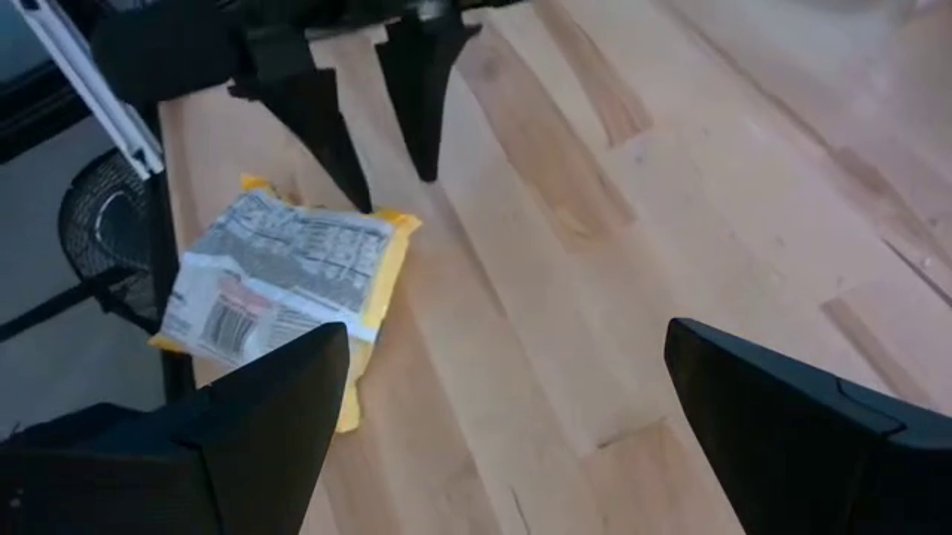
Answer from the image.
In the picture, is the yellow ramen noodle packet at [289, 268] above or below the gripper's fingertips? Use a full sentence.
In the picture, the yellow ramen noodle packet at [289, 268] is above the gripper's fingertips.
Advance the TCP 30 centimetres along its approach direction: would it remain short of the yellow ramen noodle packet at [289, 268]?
no
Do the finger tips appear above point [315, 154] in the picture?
No.
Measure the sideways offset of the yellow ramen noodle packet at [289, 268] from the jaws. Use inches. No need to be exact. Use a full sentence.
Centering the tool tip on the yellow ramen noodle packet at [289, 268] calls for a sideways translation of 4 inches to the left.
